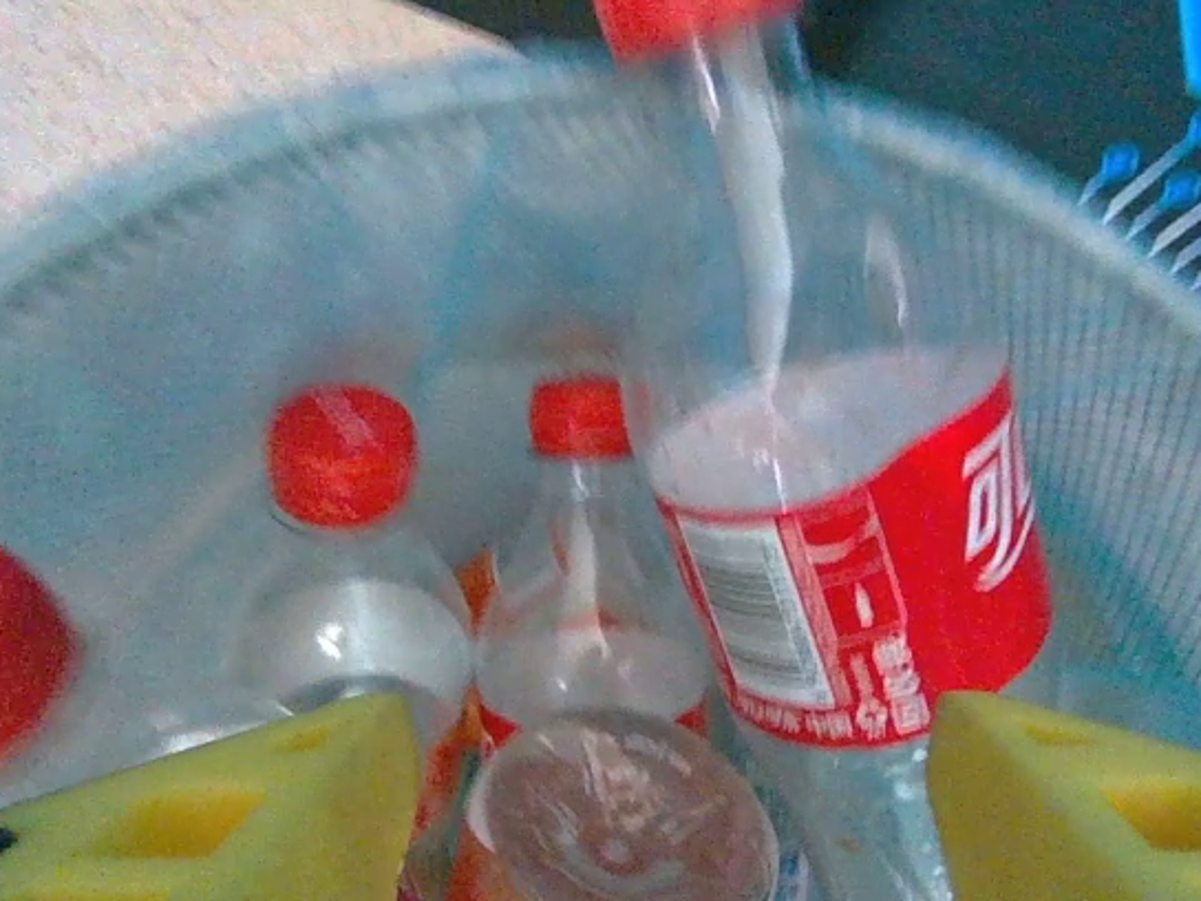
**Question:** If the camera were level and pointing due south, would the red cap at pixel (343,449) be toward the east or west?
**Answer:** east

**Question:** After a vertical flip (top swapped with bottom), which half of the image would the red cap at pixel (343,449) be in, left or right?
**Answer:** left

